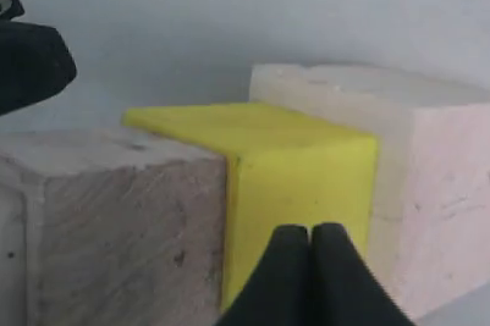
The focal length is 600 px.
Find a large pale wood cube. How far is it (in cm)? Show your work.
Position in the image: (126, 205)
Edge pixels: (28, 261), (224, 213)
Apparent span = sqrt((224 - 28)**2 + (261 - 213)**2) = 202 px
Actual span ~ 4.9 cm
Distance = focal length * actual span / apparent span = 600 * 4.9 / 202 = 14.6 cm
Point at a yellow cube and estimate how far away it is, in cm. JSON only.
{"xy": [299, 169], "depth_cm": 17.5}
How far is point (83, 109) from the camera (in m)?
0.53
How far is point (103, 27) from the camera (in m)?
0.50
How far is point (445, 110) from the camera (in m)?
0.20
